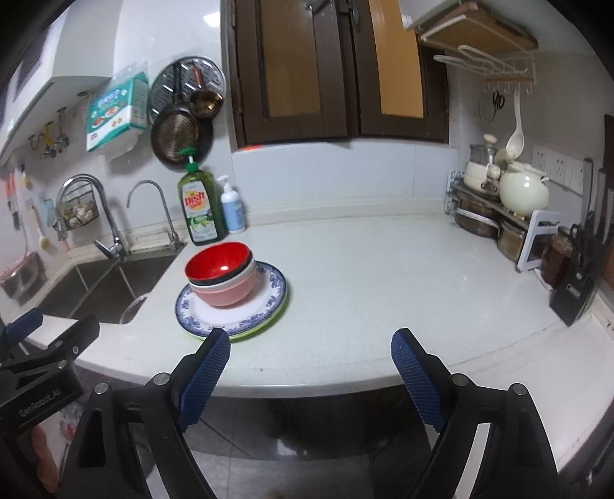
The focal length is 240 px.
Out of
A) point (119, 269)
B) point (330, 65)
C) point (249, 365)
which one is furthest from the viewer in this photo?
point (119, 269)

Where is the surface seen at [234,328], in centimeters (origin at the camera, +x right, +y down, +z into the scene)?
(-11.9, 10.0, 34.6)

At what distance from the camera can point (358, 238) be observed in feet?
2.035

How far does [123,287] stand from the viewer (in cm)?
68.1

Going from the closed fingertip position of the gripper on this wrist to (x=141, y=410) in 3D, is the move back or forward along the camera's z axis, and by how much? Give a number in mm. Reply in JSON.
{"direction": "back", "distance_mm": 80}

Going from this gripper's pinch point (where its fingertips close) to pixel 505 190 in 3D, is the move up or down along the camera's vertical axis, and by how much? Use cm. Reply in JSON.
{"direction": "up", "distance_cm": 22.2}

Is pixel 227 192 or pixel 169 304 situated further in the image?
pixel 227 192

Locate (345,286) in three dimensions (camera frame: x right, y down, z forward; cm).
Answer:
(6.7, 4.3, 45.5)

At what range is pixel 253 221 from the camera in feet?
2.448

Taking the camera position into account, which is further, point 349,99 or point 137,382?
point 349,99

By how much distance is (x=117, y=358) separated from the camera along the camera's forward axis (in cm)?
30.2

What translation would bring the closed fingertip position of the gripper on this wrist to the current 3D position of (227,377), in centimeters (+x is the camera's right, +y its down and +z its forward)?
(-11.9, 12.4, 16.5)

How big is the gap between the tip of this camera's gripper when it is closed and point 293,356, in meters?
0.220

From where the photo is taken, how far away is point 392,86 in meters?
0.595

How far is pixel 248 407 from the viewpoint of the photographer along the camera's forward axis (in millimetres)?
365

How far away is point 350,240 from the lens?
2.015 ft

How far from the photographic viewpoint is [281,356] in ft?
1.071

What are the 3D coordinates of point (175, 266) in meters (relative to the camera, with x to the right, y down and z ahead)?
(-0.369, 0.006, 0.573)

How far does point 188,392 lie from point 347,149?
2.360ft

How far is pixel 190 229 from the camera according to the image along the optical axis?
0.627 meters

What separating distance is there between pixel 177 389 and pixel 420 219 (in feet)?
2.600

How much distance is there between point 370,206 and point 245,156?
42.4cm

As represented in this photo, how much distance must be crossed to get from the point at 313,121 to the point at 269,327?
56.4 centimetres

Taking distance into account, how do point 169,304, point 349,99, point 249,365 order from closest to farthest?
point 249,365 < point 169,304 < point 349,99

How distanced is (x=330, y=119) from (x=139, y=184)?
0.677 metres

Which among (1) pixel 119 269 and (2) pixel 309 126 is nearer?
(2) pixel 309 126

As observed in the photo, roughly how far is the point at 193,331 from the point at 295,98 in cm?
69.7
